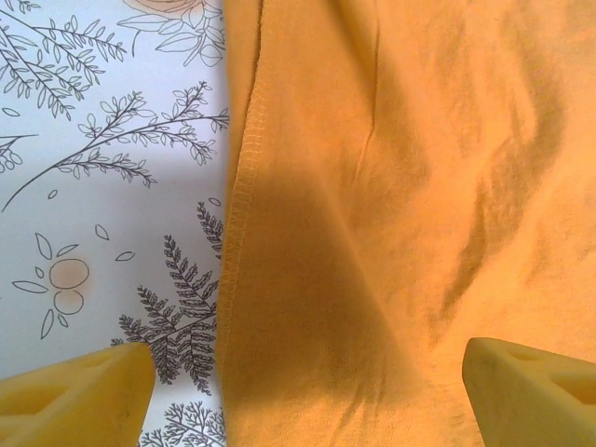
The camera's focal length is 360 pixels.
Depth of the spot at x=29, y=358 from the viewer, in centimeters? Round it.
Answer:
Roughly 12 cm.
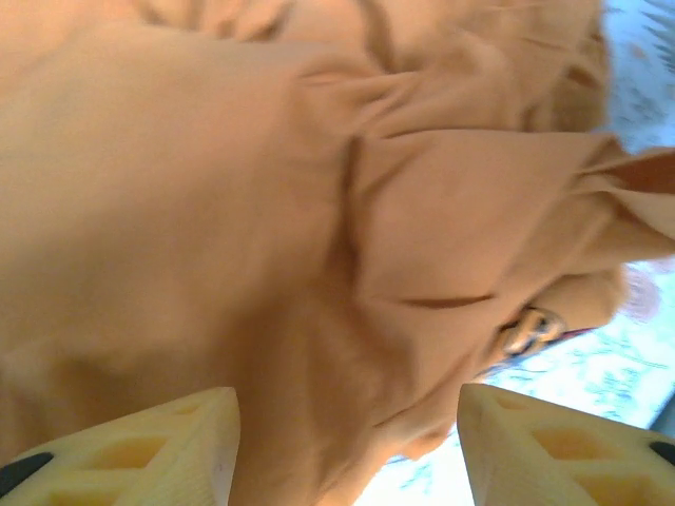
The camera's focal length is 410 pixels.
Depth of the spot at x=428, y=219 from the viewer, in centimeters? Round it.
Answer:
Roughly 16 cm.
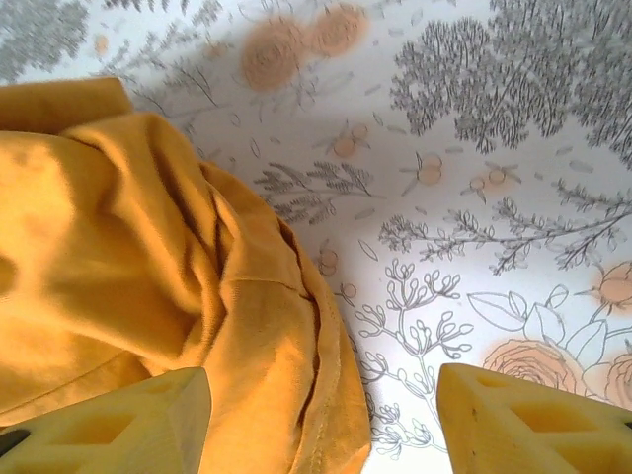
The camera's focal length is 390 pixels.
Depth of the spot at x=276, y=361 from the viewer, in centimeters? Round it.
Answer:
Roughly 14 cm.
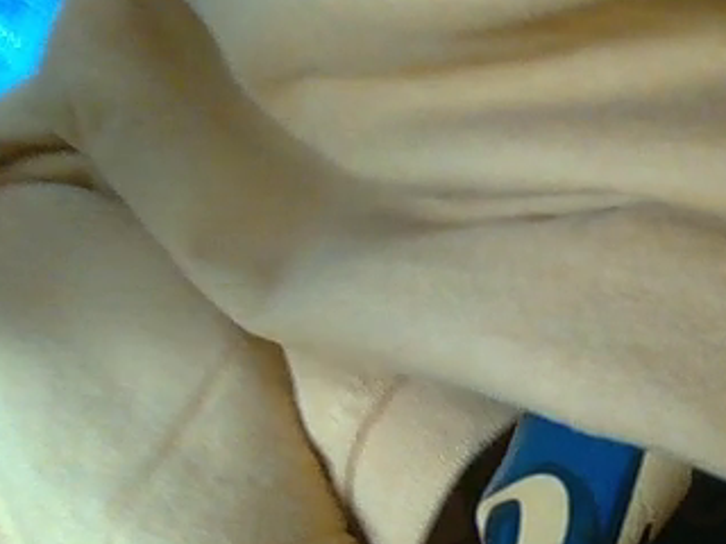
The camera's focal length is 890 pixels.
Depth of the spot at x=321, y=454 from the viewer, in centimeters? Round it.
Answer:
Roughly 13 cm.
